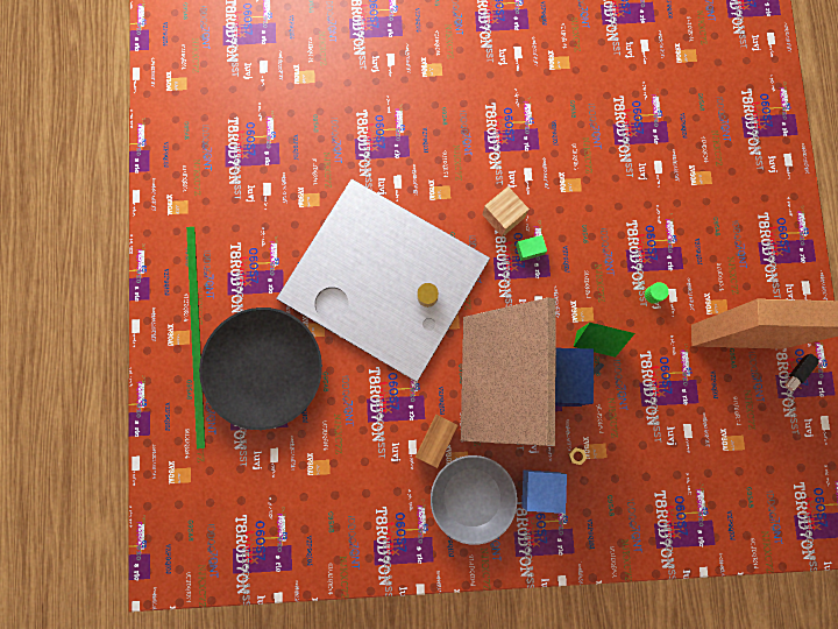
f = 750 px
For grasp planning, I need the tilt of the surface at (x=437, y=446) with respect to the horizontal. roughly 0 deg
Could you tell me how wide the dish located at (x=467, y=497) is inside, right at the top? roughly 10.2 cm
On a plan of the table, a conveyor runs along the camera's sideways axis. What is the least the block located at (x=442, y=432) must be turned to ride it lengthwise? roughly 64 deg
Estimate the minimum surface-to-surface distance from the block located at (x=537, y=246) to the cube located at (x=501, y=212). roughly 2.0 cm
